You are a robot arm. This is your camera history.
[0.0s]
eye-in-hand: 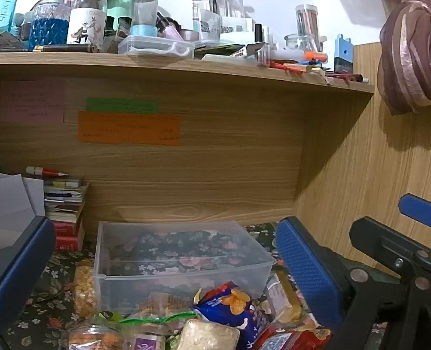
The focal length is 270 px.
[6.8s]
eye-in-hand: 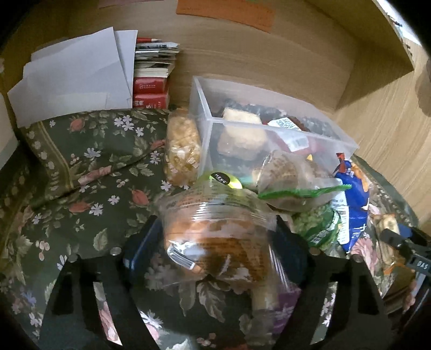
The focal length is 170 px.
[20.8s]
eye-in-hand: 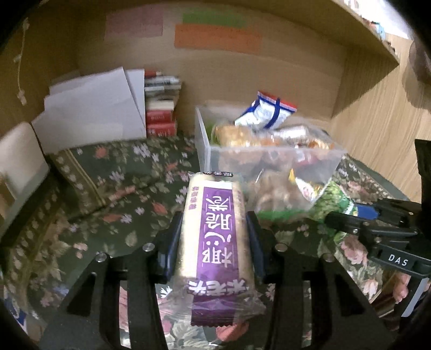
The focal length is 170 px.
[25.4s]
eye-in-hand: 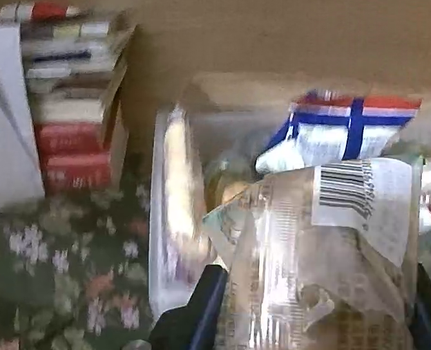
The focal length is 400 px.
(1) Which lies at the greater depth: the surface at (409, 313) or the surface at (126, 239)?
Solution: the surface at (126, 239)
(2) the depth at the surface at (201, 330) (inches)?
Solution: roughly 3.4 inches
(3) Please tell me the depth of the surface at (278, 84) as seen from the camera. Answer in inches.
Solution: roughly 15.5 inches
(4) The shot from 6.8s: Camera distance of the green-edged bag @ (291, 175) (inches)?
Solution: roughly 4.7 inches
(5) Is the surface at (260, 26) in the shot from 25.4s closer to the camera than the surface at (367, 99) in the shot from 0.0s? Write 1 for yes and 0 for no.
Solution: 1
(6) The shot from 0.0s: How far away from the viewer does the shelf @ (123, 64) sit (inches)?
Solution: roughly 10.6 inches
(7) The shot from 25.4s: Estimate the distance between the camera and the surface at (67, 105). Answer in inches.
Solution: roughly 11.0 inches
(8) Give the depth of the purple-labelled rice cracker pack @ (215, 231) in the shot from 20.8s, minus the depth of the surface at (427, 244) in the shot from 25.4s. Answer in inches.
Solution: -5.9 inches
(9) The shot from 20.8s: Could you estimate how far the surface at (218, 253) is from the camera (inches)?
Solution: roughly 3.3 inches
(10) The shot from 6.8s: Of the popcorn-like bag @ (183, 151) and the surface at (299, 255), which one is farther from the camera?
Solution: the popcorn-like bag @ (183, 151)
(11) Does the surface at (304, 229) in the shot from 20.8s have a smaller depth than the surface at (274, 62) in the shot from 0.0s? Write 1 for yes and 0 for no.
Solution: 1
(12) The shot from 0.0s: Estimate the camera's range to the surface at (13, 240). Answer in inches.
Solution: roughly 13.4 inches
